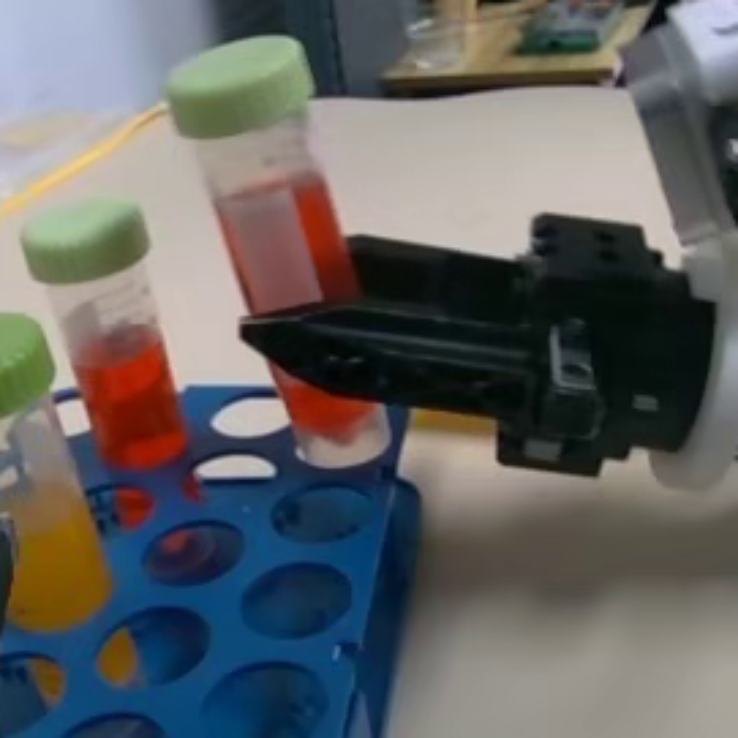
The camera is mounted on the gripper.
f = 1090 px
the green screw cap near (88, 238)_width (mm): 33
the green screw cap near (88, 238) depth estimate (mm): 287
